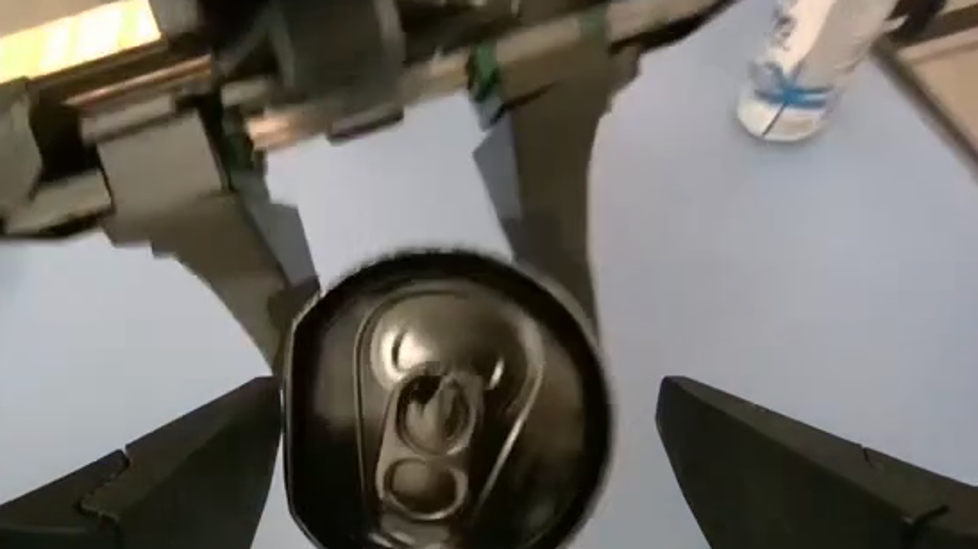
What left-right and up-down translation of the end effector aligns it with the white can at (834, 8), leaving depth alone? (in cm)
22.2 centimetres right, 10.1 centimetres up.

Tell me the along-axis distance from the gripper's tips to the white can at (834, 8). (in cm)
Approx. 26.1 centimetres.

